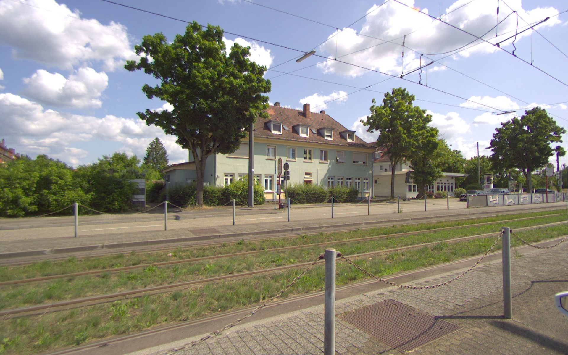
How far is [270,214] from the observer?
17139 millimetres

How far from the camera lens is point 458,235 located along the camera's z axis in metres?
9.25

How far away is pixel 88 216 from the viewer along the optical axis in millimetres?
15242

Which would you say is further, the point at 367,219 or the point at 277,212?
the point at 277,212

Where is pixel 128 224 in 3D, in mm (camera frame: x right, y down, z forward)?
(-6802, 1875, 12586)

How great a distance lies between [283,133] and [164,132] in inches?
591

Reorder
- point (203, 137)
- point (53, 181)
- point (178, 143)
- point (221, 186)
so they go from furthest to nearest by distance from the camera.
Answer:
point (221, 186), point (203, 137), point (178, 143), point (53, 181)

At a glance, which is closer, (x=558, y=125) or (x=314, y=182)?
(x=314, y=182)

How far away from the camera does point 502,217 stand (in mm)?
14226

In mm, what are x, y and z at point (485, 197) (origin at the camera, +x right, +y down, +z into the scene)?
(14416, 1221, 21112)

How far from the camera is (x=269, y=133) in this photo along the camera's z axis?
1170 inches

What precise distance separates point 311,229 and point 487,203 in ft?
56.5

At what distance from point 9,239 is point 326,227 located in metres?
10.1

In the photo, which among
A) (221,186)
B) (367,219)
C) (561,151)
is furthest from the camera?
(561,151)

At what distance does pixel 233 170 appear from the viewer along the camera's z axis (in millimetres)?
27699

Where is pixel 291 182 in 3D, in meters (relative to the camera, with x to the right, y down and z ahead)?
(0.55, 0.32, 30.99)

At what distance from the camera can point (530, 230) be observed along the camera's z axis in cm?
1006

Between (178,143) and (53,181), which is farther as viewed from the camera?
(178,143)

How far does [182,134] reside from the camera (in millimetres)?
18715

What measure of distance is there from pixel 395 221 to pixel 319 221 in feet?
11.7

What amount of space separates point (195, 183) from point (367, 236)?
544 inches

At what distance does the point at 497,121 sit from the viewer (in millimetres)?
49949

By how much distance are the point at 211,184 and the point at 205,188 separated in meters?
3.95
